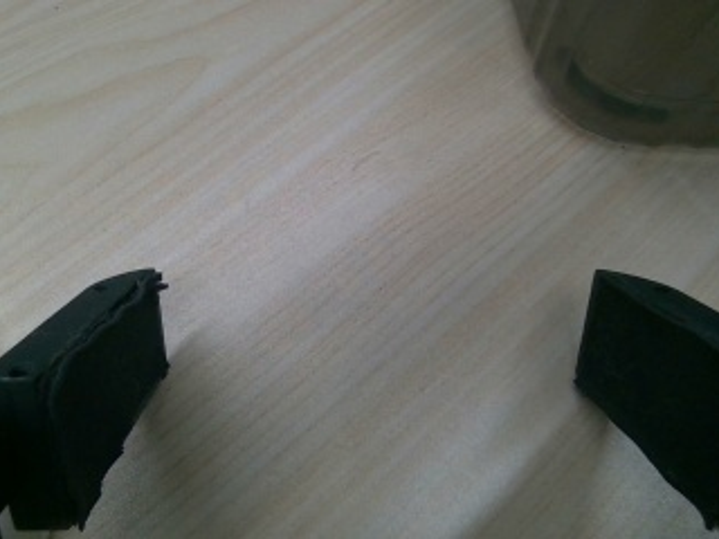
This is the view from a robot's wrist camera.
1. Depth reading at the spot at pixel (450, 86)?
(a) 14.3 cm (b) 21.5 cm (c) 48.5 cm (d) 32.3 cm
a
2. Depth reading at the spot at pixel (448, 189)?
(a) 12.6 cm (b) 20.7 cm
a
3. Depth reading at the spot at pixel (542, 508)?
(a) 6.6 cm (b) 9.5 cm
b
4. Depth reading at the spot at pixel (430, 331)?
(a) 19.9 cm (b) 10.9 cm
b
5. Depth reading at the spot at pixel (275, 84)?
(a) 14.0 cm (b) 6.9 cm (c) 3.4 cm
a
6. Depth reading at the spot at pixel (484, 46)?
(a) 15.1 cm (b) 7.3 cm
a
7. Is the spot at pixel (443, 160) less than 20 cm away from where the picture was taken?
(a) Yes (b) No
a
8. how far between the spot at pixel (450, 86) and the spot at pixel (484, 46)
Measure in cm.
2.1 cm.
